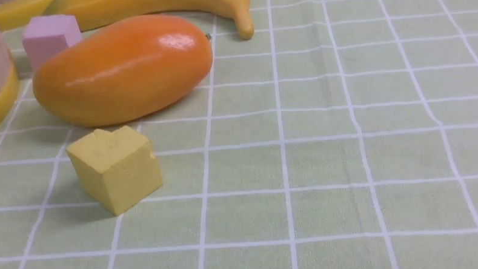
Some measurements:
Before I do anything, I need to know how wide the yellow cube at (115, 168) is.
Just about 4.9 cm.
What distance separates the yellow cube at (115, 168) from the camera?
It's roughly 30.5 cm from the lens.
